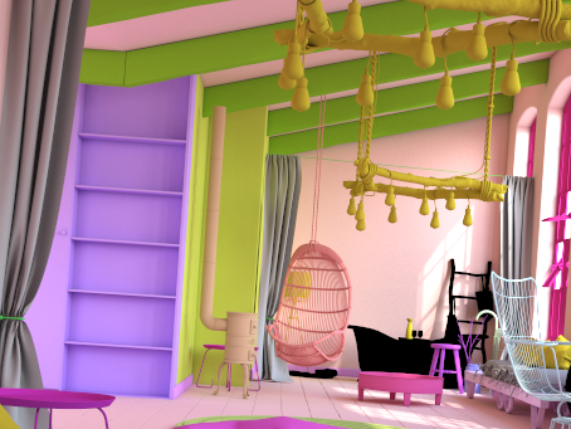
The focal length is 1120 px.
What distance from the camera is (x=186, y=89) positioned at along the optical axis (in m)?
10.5

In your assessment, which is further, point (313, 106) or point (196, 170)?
point (313, 106)

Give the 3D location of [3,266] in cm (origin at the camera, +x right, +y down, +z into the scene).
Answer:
(-137, 25, 548)

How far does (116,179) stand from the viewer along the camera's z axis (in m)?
10.4

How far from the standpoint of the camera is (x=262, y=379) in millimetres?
13373

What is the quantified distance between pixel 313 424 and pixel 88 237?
672 centimetres

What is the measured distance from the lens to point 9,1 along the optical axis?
5.67 m

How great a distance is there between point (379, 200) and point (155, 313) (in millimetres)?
6010

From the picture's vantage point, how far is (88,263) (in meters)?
10.3

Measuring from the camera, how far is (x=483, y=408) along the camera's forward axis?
11371 millimetres

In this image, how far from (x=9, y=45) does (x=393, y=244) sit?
1040cm

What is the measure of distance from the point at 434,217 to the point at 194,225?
8.12 feet

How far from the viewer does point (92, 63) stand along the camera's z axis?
9458 mm

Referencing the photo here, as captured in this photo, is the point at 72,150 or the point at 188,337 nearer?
the point at 72,150

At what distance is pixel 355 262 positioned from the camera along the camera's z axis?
1559 cm

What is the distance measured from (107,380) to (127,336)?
0.45 metres

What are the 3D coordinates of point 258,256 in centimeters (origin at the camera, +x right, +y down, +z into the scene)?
(-33, 51, 1368)

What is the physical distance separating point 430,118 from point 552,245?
303 cm

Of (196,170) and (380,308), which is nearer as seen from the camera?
(196,170)

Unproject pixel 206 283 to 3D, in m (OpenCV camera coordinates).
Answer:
(-0.76, 0.67, 10.85)

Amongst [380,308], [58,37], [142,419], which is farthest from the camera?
[380,308]

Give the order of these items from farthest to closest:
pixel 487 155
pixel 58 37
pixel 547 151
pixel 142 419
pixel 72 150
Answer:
pixel 547 151
pixel 487 155
pixel 72 150
pixel 142 419
pixel 58 37

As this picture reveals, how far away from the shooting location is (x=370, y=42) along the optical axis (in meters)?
6.36
